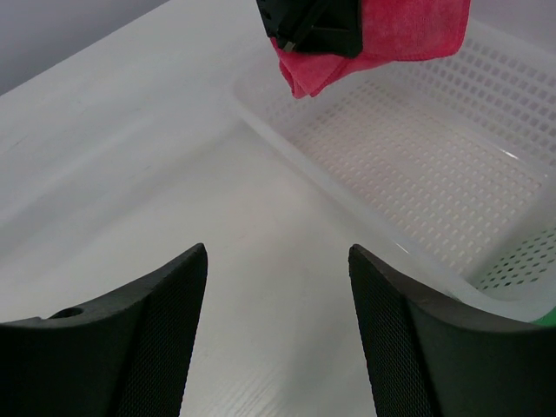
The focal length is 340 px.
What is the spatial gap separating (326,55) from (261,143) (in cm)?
18.8

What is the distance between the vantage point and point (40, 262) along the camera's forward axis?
399 millimetres

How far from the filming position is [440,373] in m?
0.07

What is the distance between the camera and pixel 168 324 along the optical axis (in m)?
0.10

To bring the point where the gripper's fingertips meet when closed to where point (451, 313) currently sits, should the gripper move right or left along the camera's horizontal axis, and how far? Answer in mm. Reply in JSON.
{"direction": "right", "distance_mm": 40}

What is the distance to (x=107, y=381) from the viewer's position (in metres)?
0.07

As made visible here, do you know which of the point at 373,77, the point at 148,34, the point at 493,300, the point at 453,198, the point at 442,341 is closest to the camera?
the point at 442,341

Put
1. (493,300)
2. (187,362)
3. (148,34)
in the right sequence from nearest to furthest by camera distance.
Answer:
(187,362) → (493,300) → (148,34)

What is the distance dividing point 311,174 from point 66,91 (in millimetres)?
465

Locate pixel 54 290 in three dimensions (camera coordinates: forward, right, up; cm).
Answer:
(38.0, -25.1, -9.4)

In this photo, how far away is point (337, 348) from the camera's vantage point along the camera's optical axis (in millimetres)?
319

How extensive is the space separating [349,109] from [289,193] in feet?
0.49

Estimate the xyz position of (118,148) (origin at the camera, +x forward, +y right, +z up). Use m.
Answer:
(0.476, -0.222, 0.081)

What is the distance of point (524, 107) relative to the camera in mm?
362

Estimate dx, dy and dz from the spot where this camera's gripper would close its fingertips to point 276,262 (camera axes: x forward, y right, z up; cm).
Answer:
(21.9, -0.1, -4.3)

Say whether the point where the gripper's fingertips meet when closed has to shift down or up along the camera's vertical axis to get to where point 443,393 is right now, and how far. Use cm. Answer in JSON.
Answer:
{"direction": "down", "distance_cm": 2.1}

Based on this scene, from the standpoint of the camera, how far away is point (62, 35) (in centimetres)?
61.2

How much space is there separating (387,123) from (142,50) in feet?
1.42

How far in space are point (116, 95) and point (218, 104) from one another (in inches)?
6.68

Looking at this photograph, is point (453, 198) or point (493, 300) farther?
point (453, 198)

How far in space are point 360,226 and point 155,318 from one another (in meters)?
0.31

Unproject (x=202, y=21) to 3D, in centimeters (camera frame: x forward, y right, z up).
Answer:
(60.7, -13.4, 33.1)

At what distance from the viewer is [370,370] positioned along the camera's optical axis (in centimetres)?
11.5

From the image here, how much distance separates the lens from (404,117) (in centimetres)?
44.2

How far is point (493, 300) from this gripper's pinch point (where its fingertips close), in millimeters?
175

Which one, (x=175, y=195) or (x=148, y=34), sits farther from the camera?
(x=148, y=34)

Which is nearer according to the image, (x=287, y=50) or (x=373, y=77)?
(x=287, y=50)
